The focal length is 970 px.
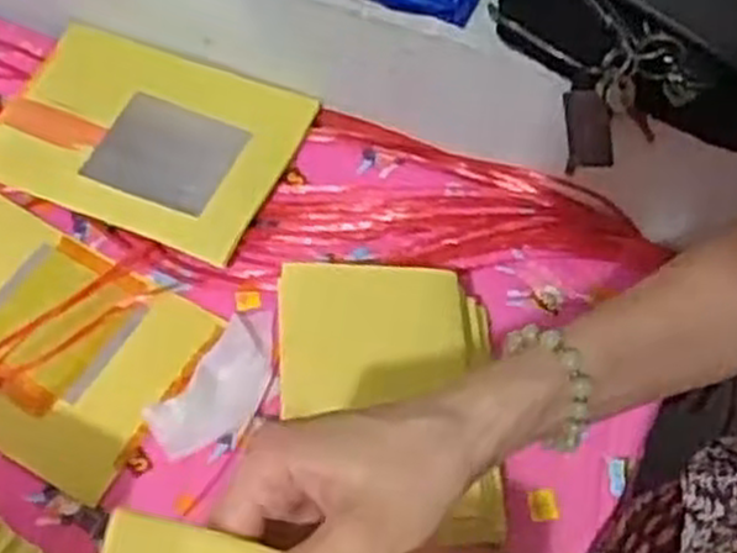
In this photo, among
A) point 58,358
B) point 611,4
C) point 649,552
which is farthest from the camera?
point 58,358

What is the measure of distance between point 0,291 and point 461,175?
358 mm

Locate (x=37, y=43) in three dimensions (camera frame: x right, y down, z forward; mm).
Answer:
(-280, -195, 838)

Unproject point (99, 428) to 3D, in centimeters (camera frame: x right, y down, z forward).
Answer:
(-18.7, 10.6, 67.1)

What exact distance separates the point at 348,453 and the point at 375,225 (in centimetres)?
39.4

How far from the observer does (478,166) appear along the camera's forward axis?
2.454ft

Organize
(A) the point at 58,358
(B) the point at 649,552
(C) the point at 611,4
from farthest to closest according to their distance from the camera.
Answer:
(A) the point at 58,358 > (C) the point at 611,4 > (B) the point at 649,552

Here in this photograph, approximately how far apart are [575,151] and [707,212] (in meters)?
0.138

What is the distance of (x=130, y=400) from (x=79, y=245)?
0.138 meters

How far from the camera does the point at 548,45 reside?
2.029 ft

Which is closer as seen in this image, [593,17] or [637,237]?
[593,17]

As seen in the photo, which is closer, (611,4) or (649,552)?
(649,552)

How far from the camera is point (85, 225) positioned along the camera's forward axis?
74.2 centimetres

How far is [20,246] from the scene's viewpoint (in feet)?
2.444

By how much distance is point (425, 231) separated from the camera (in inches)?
28.51

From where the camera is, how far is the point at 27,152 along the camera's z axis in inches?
30.19

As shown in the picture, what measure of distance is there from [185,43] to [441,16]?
250 millimetres

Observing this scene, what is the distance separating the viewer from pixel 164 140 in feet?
2.532

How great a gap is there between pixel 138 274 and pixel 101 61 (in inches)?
7.58

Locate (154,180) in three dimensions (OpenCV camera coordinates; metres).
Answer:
(-0.163, -0.072, 0.748)

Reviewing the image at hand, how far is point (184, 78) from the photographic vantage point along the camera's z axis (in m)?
0.798

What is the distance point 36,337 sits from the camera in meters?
0.708
